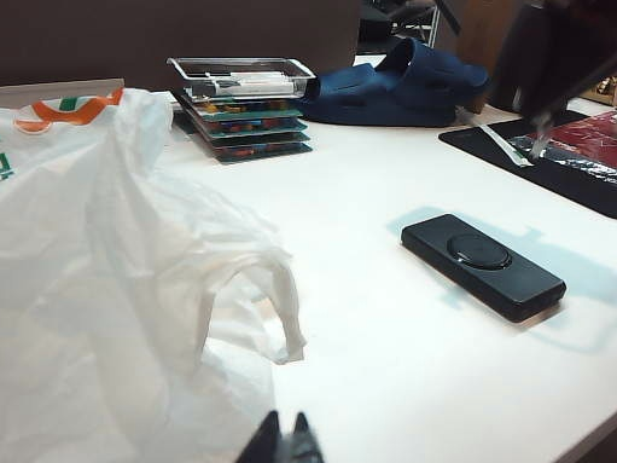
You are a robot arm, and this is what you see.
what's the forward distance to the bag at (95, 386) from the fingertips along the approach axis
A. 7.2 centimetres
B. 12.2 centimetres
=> B. 12.2 centimetres
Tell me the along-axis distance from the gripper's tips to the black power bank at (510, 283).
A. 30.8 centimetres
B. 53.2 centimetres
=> A. 30.8 centimetres
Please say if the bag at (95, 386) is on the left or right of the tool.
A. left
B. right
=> A. left
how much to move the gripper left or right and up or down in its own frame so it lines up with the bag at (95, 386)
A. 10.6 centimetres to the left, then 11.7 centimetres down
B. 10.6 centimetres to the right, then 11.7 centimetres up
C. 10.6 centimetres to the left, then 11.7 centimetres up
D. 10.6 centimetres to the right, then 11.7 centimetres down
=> A. 10.6 centimetres to the left, then 11.7 centimetres down
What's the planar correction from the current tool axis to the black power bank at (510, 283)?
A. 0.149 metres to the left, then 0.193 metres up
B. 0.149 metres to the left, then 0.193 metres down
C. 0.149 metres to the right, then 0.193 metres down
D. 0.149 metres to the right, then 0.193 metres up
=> C. 0.149 metres to the right, then 0.193 metres down
